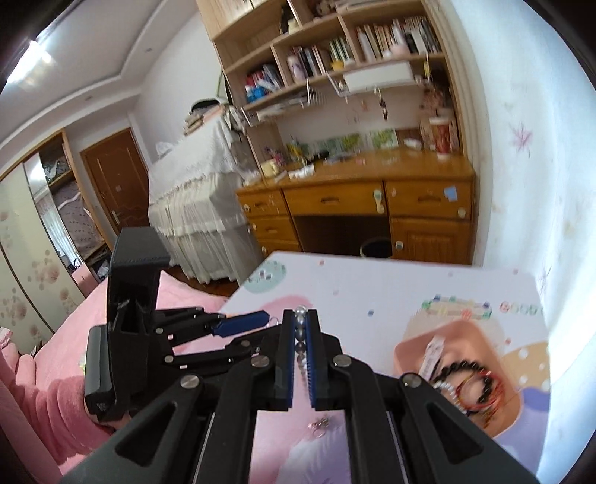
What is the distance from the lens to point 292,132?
1.39 m

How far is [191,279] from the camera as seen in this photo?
2.04m

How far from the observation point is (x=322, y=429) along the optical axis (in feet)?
0.76

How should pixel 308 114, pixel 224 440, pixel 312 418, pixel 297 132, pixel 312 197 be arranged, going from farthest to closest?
1. pixel 297 132
2. pixel 308 114
3. pixel 312 197
4. pixel 312 418
5. pixel 224 440

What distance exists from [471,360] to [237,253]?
4.544 feet

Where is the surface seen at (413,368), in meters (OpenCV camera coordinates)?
(0.157, 0.153, 0.258)

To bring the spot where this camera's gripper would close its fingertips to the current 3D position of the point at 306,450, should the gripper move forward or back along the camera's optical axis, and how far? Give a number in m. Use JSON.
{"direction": "forward", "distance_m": 0.082}

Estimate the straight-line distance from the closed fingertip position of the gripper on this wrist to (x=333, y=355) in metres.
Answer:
0.04

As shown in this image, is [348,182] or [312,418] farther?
[348,182]

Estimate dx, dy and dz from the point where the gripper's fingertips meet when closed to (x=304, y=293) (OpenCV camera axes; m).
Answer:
(0.010, 0.041, 0.339)

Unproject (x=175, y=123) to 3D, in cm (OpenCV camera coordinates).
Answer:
(-131.2, -142.0, 185.2)

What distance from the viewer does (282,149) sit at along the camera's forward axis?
1450 millimetres

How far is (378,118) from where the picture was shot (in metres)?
1.06

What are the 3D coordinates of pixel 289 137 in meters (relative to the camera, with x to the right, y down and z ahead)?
(-0.069, -0.828, 1.423)

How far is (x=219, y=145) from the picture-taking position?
1.24 m

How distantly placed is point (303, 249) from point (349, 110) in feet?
2.85

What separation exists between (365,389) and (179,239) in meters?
2.02

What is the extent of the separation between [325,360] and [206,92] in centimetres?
213.4

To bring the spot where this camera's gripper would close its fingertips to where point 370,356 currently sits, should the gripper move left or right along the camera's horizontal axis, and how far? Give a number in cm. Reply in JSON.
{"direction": "right", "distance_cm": 10.4}

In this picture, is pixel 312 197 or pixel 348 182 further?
pixel 312 197

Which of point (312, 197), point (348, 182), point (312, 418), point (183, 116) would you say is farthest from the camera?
point (183, 116)

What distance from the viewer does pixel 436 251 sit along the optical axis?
799 mm

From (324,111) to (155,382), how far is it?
1.48 metres

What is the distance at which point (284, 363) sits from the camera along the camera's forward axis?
0.08 meters

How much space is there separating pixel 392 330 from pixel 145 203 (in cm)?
358.9

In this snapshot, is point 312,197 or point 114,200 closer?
point 312,197

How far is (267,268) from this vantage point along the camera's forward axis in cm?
59.1
